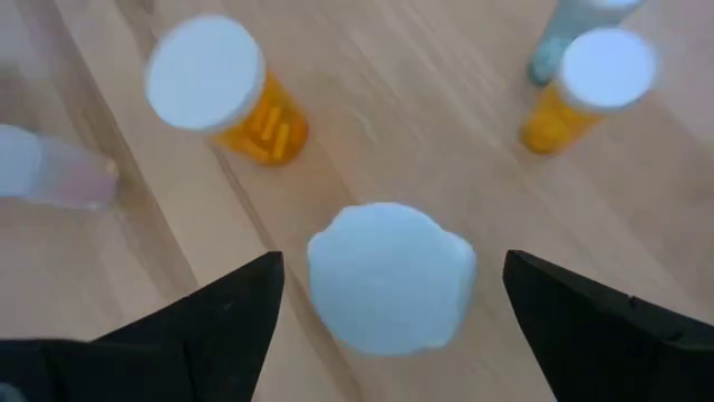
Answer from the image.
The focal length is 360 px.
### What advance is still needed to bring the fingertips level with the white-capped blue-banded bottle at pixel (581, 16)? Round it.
4 cm

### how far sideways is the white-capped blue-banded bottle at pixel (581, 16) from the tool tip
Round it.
right: 6 cm

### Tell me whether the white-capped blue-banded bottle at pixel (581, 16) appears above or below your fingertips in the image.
above

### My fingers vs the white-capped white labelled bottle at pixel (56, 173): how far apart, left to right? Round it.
left: 15 cm

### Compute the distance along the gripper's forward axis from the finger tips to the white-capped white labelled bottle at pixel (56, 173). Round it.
7 cm

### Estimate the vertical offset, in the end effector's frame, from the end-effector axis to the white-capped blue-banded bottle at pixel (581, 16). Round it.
up: 7 cm

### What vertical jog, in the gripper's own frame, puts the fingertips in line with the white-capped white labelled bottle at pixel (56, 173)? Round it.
up: 1 cm

